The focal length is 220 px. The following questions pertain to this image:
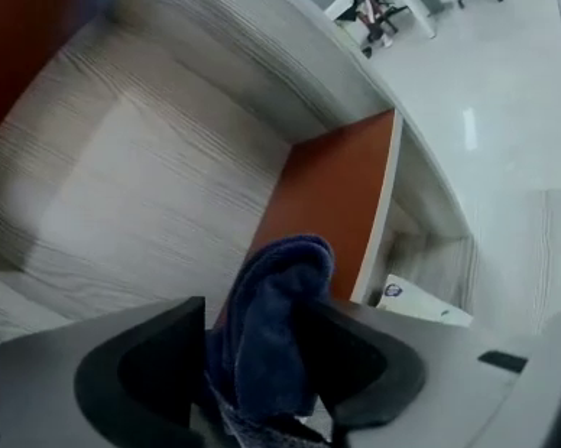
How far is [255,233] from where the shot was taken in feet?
0.766

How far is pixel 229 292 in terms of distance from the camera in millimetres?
222

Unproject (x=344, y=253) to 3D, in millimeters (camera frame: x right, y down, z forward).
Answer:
(40, 19, 136)

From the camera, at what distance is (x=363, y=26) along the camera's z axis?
5.909 ft

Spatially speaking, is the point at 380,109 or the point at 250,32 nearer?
the point at 250,32

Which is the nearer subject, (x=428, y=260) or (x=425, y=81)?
(x=428, y=260)

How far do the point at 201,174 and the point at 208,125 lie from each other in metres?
0.051

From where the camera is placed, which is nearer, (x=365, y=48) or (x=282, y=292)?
(x=282, y=292)

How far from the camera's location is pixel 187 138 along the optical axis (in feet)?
0.602

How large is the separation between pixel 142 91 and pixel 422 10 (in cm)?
265.6

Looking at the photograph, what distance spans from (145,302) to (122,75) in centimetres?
21.2

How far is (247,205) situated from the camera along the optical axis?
8.93 inches

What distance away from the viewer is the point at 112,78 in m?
0.135

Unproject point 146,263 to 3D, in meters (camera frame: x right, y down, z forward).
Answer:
(-0.117, 0.039, 0.174)

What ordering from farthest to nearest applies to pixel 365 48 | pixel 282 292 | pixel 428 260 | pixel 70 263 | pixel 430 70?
pixel 365 48 → pixel 430 70 → pixel 428 260 → pixel 70 263 → pixel 282 292

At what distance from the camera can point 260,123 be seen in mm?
225

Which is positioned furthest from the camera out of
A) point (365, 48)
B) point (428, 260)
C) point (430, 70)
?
point (365, 48)

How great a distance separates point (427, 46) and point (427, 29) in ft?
0.589

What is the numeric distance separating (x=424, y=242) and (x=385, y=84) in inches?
11.96

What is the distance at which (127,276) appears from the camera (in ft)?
0.541

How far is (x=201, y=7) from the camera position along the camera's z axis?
104 mm

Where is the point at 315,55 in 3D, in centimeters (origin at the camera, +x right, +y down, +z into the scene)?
(2.8, -11.6, 12.5)

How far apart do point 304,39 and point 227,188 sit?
149 mm
